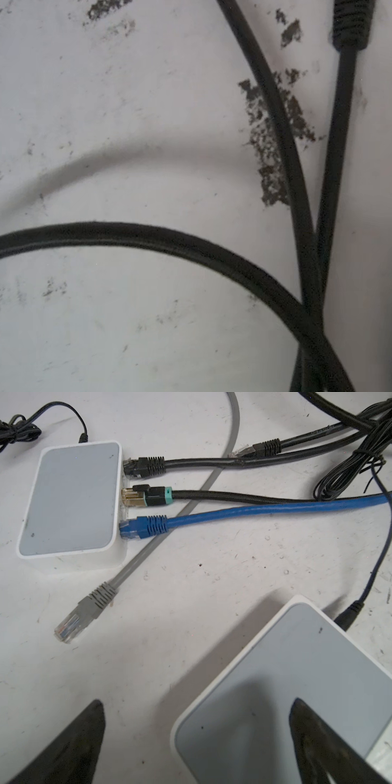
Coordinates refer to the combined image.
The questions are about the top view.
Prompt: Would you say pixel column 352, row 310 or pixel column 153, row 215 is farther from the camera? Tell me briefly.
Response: Pixel column 153, row 215, it's more distant.

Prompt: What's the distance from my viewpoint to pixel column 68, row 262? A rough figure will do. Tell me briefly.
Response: Approximately 16 centimeters.

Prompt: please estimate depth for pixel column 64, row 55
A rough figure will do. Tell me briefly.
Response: Roughly 18 centimeters.

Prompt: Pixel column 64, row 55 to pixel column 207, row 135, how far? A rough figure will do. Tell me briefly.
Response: About 8 centimeters apart.

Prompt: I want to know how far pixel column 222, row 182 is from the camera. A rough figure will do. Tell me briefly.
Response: It's 14 centimeters away.

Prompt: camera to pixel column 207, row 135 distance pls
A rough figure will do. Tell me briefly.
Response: I'd say 14 centimeters.

